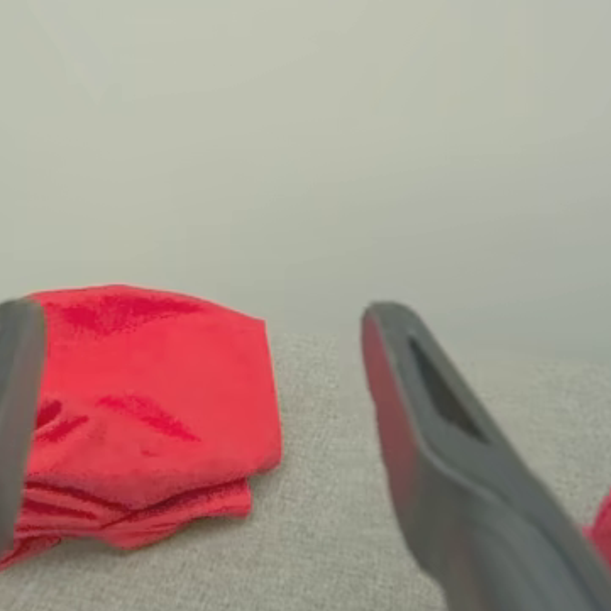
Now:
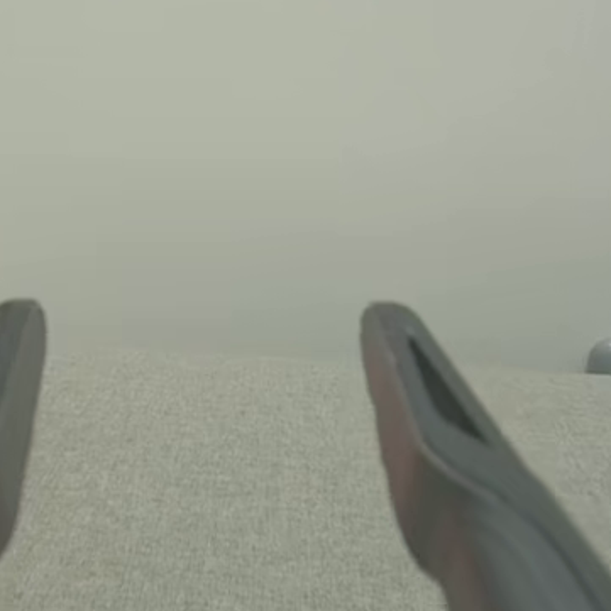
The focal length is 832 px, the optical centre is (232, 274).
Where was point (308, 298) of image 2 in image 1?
[515, 300]
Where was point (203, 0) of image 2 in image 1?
[434, 5]
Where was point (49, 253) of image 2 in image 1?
[262, 241]
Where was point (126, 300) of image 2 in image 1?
[330, 290]
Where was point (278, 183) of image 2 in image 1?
[494, 184]
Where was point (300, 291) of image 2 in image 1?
[507, 292]
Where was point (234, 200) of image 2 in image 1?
[447, 199]
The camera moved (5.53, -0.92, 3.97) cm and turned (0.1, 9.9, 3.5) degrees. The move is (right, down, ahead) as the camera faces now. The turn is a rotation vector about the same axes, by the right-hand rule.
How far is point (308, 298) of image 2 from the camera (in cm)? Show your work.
Same point in image 1: (515, 300)
Lens distortion: small
Without the rotation = (515, 300) rotated by (-0.1, -9.9, -3.5) degrees = (363, 288)
Disparity in x = 363 − 308 = 55 px
Pixels from centre = 363 − 232 = 131 px
Depth = (focal length × move right − pixels from centre × move ahead) / disparity = (832 × 5.53 − 131 × 3.97) / 55 = (4600.96 − 520.07) / 55 = 4080.89 / 55 = 74.2 cm
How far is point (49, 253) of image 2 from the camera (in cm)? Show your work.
Same point in image 1: (262, 241)
Lens distortion: small
Without the rotation = (262, 241) rotated by (-0.1, -9.9, -3.5) degrees = (116, 245)
Disparity in x = 116 − 49 = 67 px
Pixels from centre = 116 − 232 = -116 px
Depth = (focal length × move right − pixels from centre × move ahead) / disparity = (832 × 5.53 − (-116) × 3.97) / 67 = (4600.96 − (-460.52)) / 67 = 5061.48 / 67 = 75.5 cm
